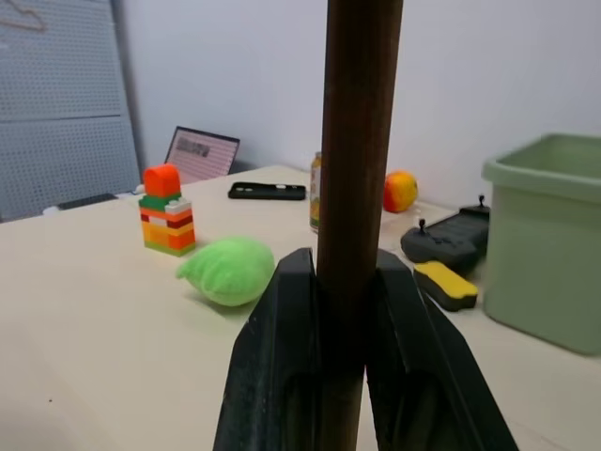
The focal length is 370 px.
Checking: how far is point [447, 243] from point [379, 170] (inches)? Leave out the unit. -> 16.3
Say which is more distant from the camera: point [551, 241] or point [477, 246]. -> point [477, 246]
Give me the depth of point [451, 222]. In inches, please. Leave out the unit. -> 21.7
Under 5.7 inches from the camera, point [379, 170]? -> Yep
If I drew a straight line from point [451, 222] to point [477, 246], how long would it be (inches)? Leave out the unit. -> 3.2
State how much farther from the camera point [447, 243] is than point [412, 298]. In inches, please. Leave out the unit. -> 14.9
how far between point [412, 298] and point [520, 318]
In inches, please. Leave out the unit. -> 13.3
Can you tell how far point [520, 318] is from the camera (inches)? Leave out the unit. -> 13.4
